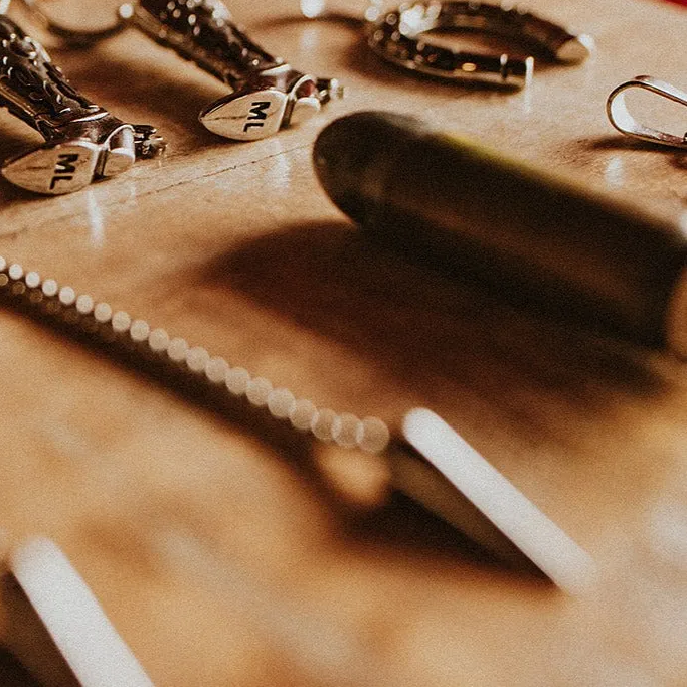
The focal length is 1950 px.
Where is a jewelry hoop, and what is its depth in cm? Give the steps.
Position in the image: (472, 19)
Edge pixels: (366, 33), (590, 48)
Size in pixels = √((590 − 366)² + (48 − 33)²) = 225 px
Actual size ≈ 2.8 cm
Distance = focal length × actual size ÷ size in pixels = 1950 × 2.8 ÷ 225 = 24.3 cm
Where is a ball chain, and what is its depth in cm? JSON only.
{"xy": [38, 291], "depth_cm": 19.5}
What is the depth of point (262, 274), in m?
0.200
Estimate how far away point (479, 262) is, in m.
0.191
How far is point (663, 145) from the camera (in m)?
0.220
